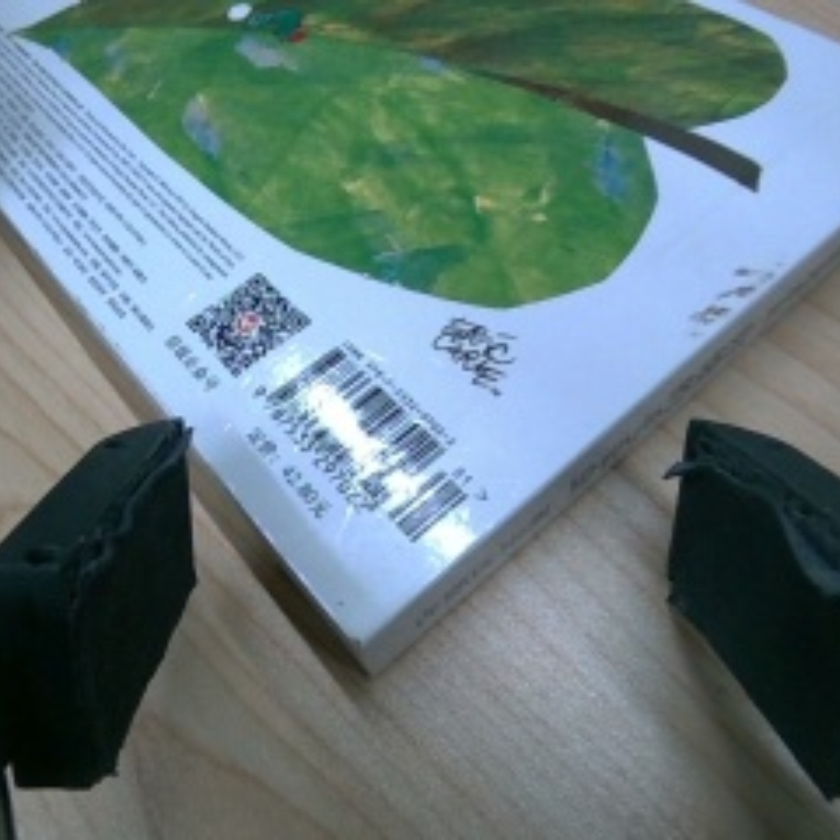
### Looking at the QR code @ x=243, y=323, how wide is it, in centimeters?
1.3 centimeters

